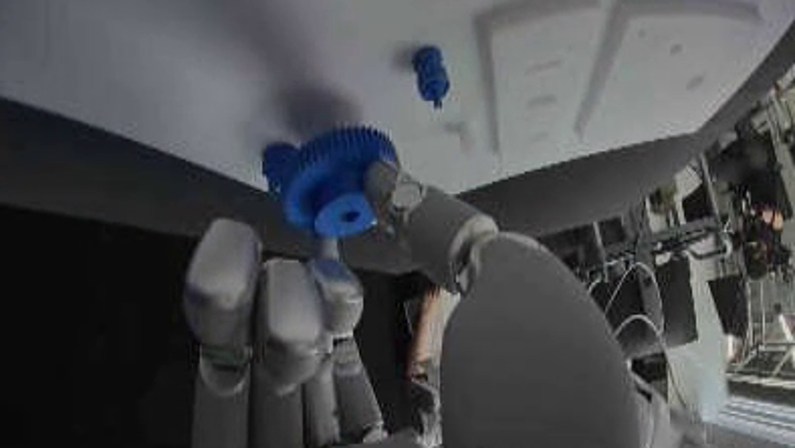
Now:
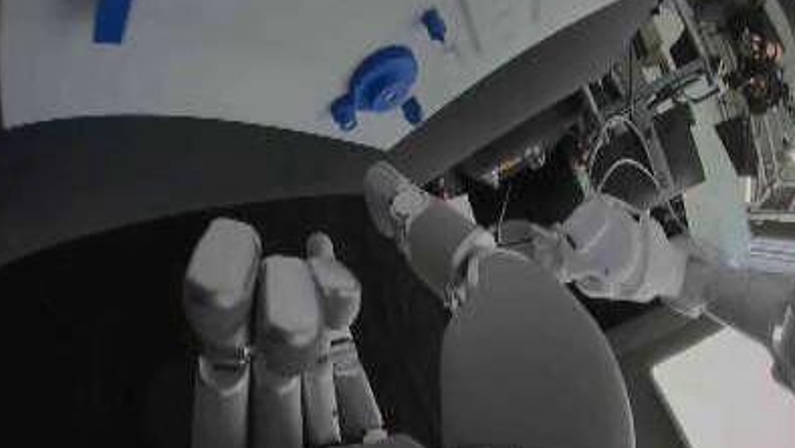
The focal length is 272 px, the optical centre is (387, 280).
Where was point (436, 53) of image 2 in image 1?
[432, 130]
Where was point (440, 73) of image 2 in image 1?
[437, 159]
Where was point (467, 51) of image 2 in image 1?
[479, 139]
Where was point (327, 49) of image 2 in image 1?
[244, 64]
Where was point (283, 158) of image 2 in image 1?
[211, 200]
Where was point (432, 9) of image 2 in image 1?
[433, 47]
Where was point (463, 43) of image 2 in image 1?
[476, 126]
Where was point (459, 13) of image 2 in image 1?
[478, 73]
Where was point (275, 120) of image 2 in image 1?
[180, 150]
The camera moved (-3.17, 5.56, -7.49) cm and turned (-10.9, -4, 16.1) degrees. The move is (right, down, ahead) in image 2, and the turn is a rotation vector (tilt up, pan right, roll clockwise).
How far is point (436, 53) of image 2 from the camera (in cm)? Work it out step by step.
In image 1: (432, 130)
Lens distortion: too large to triangulate
Depth by eye ≈ 21.1 cm
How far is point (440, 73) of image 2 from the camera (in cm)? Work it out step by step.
In image 1: (437, 159)
Lens distortion: too large to triangulate
Depth by eye ≈ 24.9 cm
